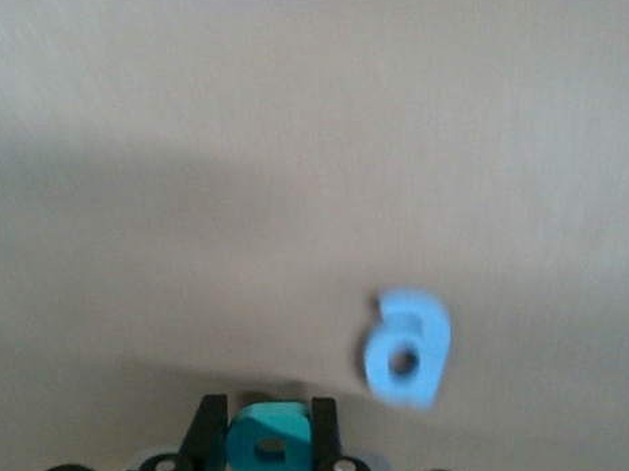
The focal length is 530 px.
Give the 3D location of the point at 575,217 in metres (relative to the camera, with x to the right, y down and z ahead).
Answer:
(0.080, -0.006, 0.164)

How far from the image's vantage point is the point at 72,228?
160mm

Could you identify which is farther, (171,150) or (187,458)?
(171,150)

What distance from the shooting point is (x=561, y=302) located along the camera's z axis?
167 millimetres

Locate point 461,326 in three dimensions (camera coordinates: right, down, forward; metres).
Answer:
(0.046, 0.029, 0.167)

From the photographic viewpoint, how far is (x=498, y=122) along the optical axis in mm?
160

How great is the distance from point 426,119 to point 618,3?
65 mm

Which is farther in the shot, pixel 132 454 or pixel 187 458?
pixel 132 454

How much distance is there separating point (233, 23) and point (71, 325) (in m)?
0.106

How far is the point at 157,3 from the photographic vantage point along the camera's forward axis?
0.503ft

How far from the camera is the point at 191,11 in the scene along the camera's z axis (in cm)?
15.4

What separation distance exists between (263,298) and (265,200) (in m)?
0.030

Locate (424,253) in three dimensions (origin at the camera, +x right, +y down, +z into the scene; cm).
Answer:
(3.4, 0.6, 16.4)

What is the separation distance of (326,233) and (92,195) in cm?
7.2

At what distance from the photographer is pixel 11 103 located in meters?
0.155

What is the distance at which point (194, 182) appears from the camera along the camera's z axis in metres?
0.159

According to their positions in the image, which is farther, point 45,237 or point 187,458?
point 45,237

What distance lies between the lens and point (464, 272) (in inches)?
6.49

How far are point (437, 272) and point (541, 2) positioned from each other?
8.6 cm

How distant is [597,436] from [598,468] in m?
0.011

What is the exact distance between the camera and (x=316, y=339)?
6.53 inches
